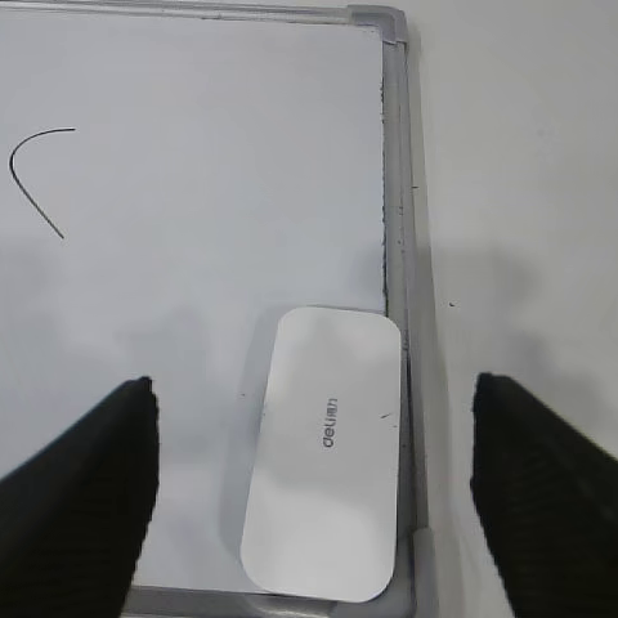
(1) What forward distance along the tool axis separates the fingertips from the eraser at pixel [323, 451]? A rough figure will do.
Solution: Roughly 13 cm.
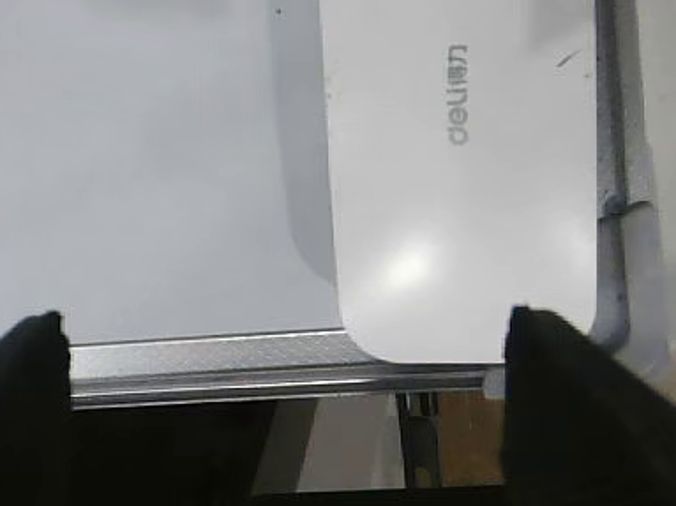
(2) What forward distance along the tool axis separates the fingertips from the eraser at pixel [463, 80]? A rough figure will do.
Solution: Roughly 10 cm.
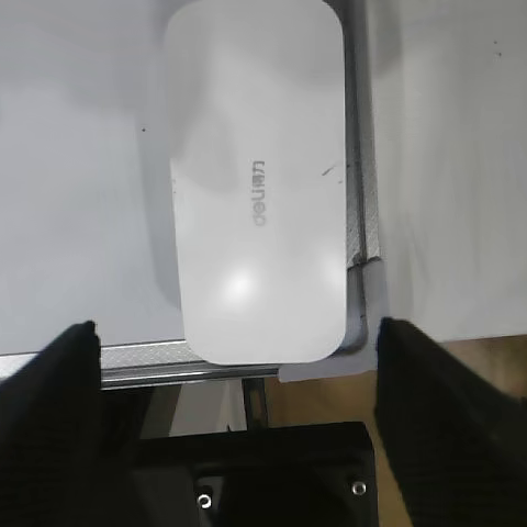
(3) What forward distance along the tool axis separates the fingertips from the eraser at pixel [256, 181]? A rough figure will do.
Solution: Roughly 9 cm.
